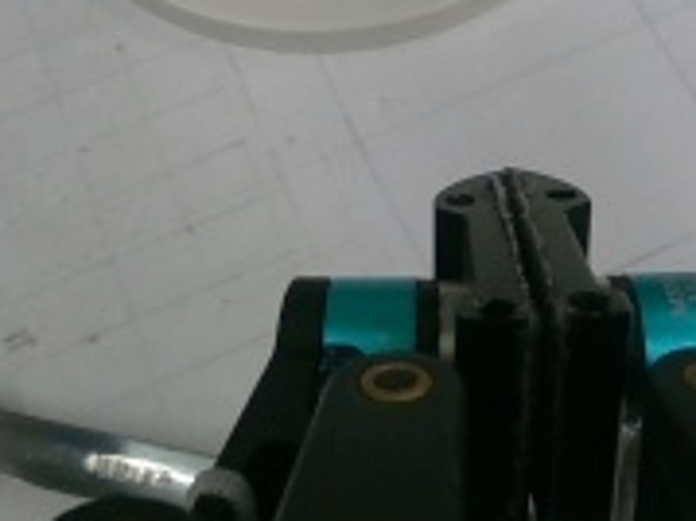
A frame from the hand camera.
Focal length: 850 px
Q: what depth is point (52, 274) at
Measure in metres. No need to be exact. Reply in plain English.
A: Looking through the camera, point (52, 274) is about 0.25 m away.
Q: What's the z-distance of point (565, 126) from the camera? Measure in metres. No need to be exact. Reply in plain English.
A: Seen from the camera, point (565, 126) lies at a depth of 0.25 m.
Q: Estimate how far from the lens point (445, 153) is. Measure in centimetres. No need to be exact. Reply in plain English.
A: From the viewpoint of this photo, point (445, 153) is 25 cm away.
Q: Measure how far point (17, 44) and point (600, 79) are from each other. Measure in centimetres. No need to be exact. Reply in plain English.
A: Straight-line distance, point (17, 44) to point (600, 79): 18 cm.
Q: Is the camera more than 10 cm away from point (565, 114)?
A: Yes
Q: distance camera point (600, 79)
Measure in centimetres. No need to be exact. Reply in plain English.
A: From the viewpoint of this photo, point (600, 79) is 25 cm away.
